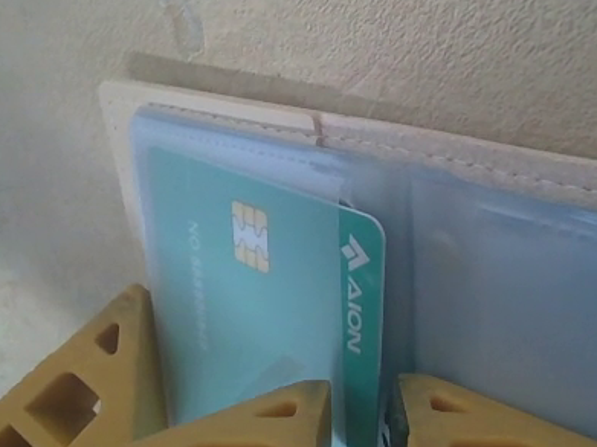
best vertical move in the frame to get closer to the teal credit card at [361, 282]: up
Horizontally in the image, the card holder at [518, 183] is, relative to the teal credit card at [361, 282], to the right.
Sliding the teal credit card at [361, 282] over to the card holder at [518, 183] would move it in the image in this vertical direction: up.
